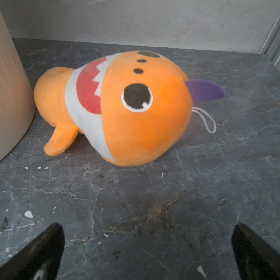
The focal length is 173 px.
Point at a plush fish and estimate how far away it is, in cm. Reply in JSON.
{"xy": [126, 105], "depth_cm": 13.5}
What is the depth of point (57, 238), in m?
0.087
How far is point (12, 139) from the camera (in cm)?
19.8
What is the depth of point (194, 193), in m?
0.185
